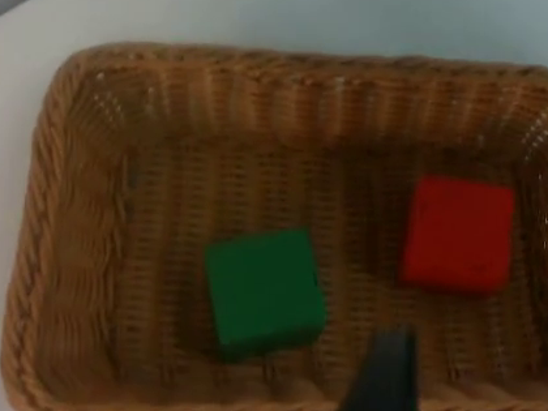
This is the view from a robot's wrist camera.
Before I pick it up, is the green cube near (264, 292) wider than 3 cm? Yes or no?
yes
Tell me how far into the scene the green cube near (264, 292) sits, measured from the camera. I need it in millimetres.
Close to 369 mm.
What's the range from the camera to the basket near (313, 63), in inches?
The basket near (313, 63) sits about 16.7 in away.
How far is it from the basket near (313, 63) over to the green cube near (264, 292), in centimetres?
~12.6 cm
